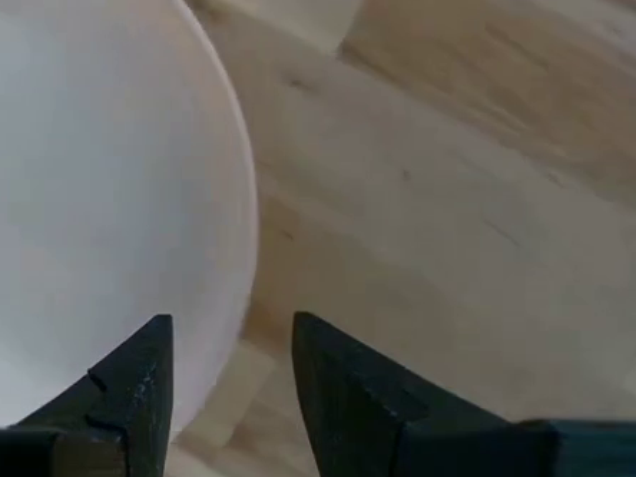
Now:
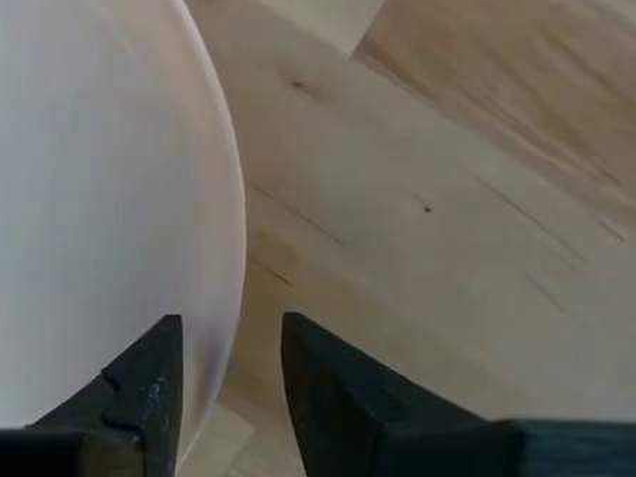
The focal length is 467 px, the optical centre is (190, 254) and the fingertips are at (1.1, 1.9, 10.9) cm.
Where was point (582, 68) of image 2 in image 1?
[523, 53]
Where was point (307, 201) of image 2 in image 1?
[307, 173]
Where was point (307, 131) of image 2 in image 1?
[303, 118]
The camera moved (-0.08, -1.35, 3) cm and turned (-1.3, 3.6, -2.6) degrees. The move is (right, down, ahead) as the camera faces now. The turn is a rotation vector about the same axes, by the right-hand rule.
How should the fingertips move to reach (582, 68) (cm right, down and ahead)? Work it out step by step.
In image 1: (523, 53)
Lens distortion: small
Without the rotation = (523, 53) rotated by (1.3, -3.6, 2.6) degrees = (492, 63)
Disparity in x = 492 − 582 = -90 px
Pixels from centre = 492 − 190 = 302 px
Depth = (focal length × move right − pixels from centre × move ahead) / disparity = (467 × (-0.08) − 302 × 3) / (-90) = (-37.36 − 906) / (-90) = -943.36 / (-90) = 10.5 cm
Right of the camera = (x − centre x) × depth / focal length = (582 − 190) × 10.5 / 467 = 8.8 cm
Down from the camera = (y − centre y) × depth / focal length = (68 − 254) × 10.5 / 467 = -4.2 cm
From the fingertips = (right, down, depth) − fingertips = (8.8, -4.2, 10.5) − (1.1, 1.9, 10.9) = (7.7, -6.1, -0.4) cm
If I closed now, would that point be between the fingertips? no
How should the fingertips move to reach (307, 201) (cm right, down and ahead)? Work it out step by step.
In image 1: (307, 173)
Lens distortion: small
Without the rotation = (307, 173) rotated by (1.3, -3.6, 2.6) degrees = (280, 168)
Disparity in y = 168 − 201 = -33 px
Pixels from centre = 168 − 254 = -86 px
Depth = (focal length × move down − pixels from centre × move ahead) / disparity = (467 × (-1.35) − (-86) × 3) / (-33) = (-630.45 − (-258)) / (-33) = -372.45 / (-33) = 11.3 cm
Right of the camera = (x − centre x) × depth / focal length = (307 − 190) × 11.3 / 467 = 2.8 cm
Down from the camera = (y − centre y) × depth / focal length = (201 − 254) × 11.3 / 467 = -1.3 cm
From the fingertips = (right, down, depth) − fingertips = (2.8, -1.3, 11.3) − (1.1, 1.9, 10.9) = (1.7, -3.2, 0.4) cm
If I closed now, would that point be between the fingertips? no
